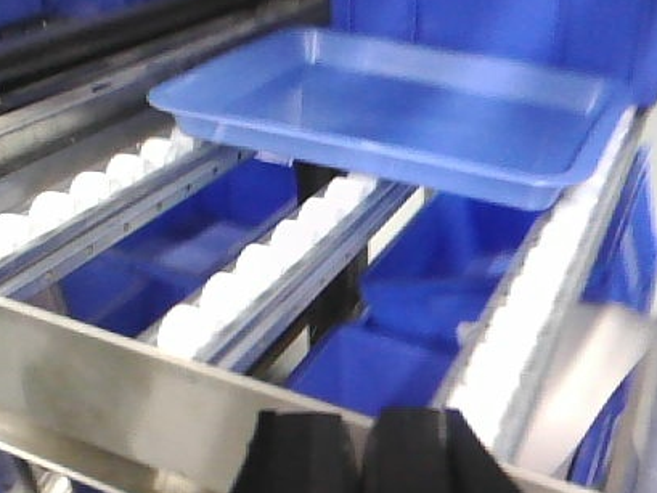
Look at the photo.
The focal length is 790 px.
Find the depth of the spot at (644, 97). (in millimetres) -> Roughly 687 millimeters
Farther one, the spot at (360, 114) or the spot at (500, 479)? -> The spot at (360, 114)
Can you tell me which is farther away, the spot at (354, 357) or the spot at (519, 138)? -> The spot at (354, 357)
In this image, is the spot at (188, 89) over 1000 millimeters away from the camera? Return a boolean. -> False
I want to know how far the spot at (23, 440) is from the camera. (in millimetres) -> Roughly 418 millimeters
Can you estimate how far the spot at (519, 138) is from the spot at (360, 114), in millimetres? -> Roughly 138 millimeters
